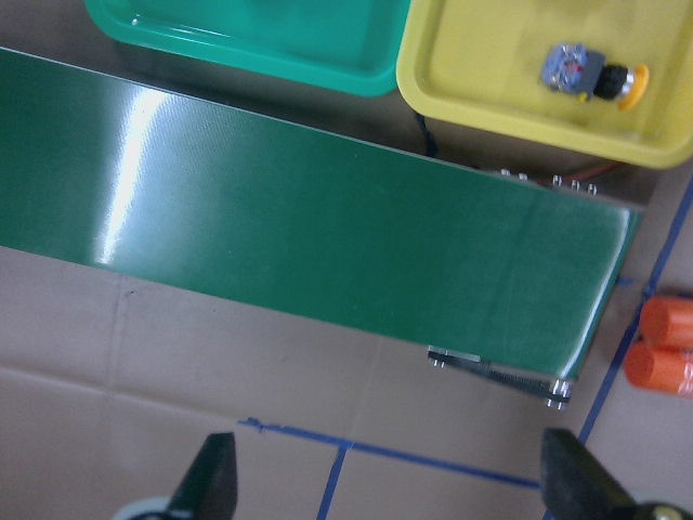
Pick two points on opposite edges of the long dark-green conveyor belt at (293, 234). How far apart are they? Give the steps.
Actual span ≈ 14.5 cm
Endpoints: (275, 308), (320, 131)
Span in the image = √((320 − 275)² + (308 − 131)²) = 183 px
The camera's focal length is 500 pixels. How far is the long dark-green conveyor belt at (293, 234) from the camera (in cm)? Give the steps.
Depth = focal length × actual span ÷ span in the image = 500 × 14.5 ÷ 183 = 39.6 cm
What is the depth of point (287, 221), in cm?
38.7
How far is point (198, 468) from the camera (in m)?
0.122
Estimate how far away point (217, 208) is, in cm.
38.5
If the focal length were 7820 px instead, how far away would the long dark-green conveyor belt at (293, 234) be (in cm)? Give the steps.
Depth = focal length × actual span ÷ span in the image = 7820 × 14.5 ÷ 183 = 619.6 cm
